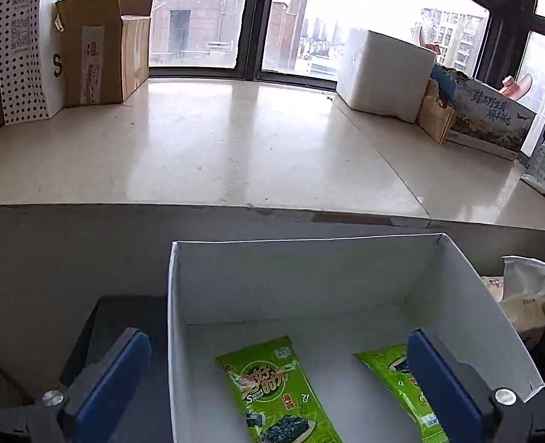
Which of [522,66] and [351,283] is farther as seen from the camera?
[522,66]

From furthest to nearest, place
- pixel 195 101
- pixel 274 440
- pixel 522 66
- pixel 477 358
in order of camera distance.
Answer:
1. pixel 522 66
2. pixel 195 101
3. pixel 477 358
4. pixel 274 440

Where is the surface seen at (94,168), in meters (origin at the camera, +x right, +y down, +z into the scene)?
(-0.201, -0.063, 0.310)

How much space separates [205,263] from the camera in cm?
26.8

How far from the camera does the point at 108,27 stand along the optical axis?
1.317ft

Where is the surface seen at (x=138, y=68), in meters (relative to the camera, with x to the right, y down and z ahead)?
(-0.284, -0.328, 0.563)

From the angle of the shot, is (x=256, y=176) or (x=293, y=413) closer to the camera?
(x=293, y=413)

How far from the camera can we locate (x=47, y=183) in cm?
27.7

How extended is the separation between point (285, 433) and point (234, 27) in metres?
0.80

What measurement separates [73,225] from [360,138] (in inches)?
17.01

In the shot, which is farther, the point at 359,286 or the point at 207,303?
the point at 359,286

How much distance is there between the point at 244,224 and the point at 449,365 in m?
0.24

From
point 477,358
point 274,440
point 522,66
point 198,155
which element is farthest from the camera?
point 522,66

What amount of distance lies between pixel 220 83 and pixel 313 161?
1.322 ft

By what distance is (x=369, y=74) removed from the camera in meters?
0.57

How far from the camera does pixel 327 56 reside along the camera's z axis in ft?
2.43

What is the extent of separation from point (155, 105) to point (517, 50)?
101.6 centimetres

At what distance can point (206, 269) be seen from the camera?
0.891 ft

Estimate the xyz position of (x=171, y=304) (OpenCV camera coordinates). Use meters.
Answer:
(-0.069, 0.055, 0.198)

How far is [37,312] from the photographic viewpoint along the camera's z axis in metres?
0.33

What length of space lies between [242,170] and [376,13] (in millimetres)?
672

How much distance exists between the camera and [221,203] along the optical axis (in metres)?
0.28

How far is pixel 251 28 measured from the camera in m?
0.65
